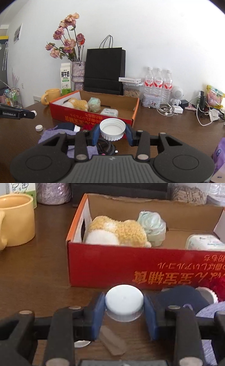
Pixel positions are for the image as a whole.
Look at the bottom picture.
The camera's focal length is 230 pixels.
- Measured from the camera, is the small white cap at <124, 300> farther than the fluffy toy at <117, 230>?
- no
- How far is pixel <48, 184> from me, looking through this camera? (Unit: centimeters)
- approx. 57.2 cm
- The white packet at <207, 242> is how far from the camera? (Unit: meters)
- approx. 0.362 m
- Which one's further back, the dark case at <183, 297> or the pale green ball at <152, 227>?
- the pale green ball
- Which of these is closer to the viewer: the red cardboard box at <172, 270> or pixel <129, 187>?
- the red cardboard box at <172, 270>
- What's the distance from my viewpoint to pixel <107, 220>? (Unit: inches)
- approx. 14.7 in
